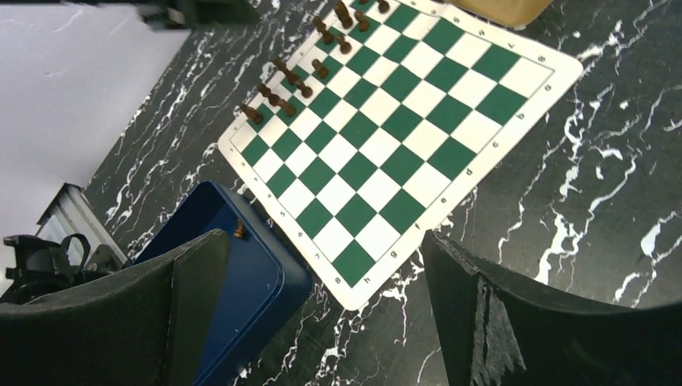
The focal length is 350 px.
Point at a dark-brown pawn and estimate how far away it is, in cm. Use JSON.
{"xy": [254, 116], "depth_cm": 48.4}
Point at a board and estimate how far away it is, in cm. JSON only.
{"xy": [359, 169], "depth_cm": 40.0}
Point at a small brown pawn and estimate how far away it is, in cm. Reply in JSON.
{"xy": [344, 46], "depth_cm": 46.4}
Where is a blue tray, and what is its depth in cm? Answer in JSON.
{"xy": [204, 212], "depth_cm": 45.9}
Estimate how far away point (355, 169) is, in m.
0.40
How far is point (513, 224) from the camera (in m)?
0.31
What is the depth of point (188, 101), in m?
0.59
